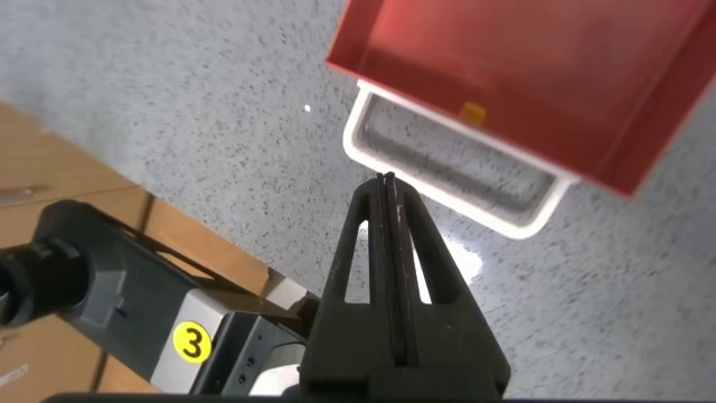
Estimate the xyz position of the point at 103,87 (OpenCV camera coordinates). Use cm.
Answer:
(-25.3, -11.8, 36.1)

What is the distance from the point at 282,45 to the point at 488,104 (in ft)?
0.56

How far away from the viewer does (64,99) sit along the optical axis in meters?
0.38

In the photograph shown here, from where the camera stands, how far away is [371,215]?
99 millimetres

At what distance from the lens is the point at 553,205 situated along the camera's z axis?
23.2 cm

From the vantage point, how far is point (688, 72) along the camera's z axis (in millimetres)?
206

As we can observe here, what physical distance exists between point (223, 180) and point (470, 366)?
31.6 centimetres

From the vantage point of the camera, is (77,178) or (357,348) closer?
(357,348)

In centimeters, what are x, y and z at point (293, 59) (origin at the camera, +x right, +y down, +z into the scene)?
(-5.1, -12.0, 30.0)

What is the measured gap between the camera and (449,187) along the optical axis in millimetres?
284

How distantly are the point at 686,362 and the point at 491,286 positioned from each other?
0.460 feet

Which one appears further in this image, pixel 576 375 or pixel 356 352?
pixel 576 375

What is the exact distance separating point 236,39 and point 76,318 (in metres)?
0.39

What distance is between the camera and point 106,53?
1.156ft

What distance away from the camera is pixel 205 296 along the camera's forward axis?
0.41 metres

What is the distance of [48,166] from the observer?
933 mm

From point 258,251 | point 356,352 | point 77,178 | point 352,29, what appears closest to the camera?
point 356,352
